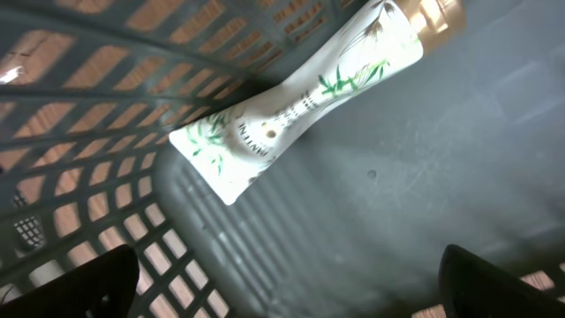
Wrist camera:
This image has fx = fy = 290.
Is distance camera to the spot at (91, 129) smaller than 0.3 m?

yes

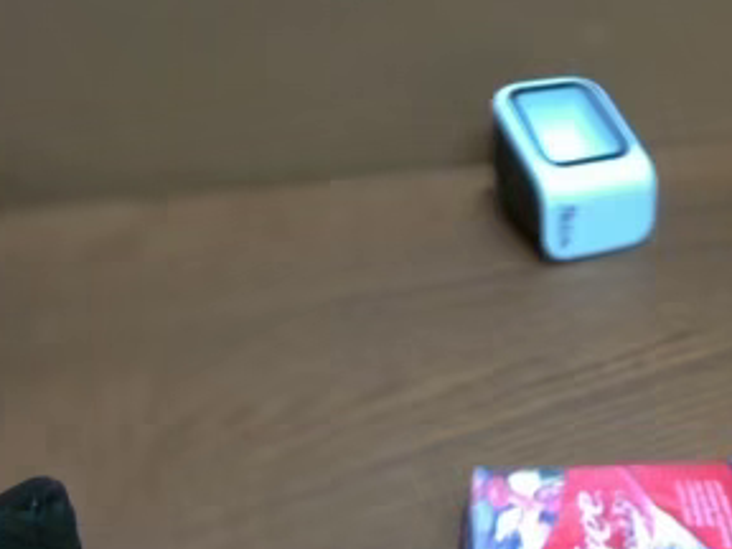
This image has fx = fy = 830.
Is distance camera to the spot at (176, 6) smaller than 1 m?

yes

